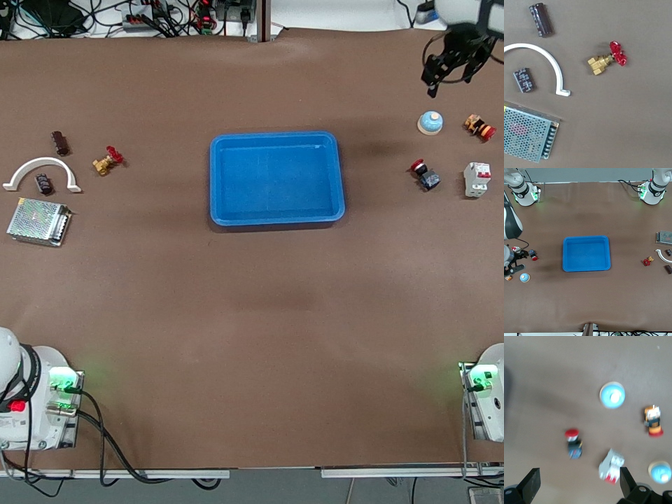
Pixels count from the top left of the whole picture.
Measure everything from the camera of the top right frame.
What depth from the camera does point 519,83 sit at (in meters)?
0.60

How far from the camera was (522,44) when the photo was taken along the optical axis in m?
0.60

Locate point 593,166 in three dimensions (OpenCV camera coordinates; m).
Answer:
(0.013, 0.184, 0.655)

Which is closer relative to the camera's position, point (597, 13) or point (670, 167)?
point (597, 13)

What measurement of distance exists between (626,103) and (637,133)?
71 millimetres

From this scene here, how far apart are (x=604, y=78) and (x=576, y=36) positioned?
10.5 cm

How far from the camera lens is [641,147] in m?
0.65

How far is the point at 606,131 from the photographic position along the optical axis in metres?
0.64

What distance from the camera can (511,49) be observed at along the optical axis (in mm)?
619

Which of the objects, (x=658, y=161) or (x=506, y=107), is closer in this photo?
(x=506, y=107)

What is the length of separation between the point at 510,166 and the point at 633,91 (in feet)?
1.06

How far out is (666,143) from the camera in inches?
25.52

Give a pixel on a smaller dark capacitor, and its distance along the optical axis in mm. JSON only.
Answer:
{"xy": [524, 78], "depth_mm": 601}

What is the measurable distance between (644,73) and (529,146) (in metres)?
0.29

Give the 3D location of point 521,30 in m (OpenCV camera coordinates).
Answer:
(-0.138, -0.111, 0.612)

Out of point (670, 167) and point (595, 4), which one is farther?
point (670, 167)

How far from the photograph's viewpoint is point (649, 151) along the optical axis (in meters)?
0.65

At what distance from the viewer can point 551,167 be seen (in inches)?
25.81
